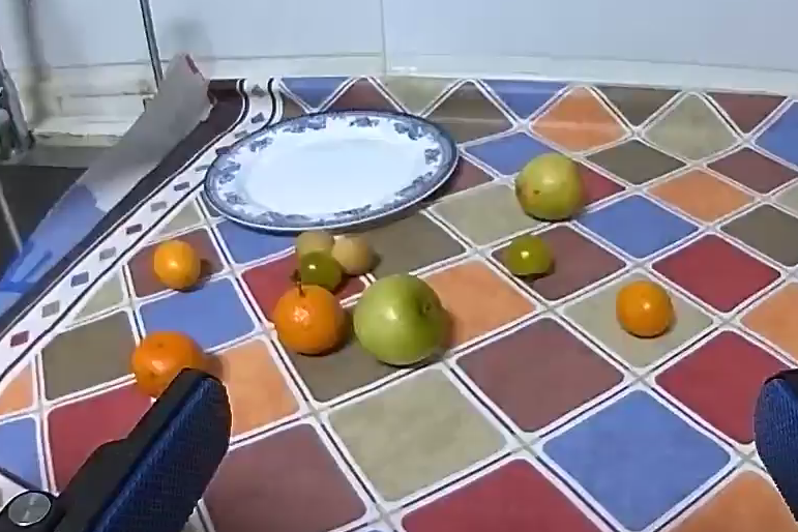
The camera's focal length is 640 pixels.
| deeper object, the blue-and-white plate vs the green apple at pixel column 400, row 318 | The blue-and-white plate |
| estimated width of the green apple at pixel column 400, row 318 | 5 centimetres |
| straight-line distance the green apple at pixel column 400, row 318 to the blue-and-white plate at pixel column 342, row 168 | 26 centimetres |
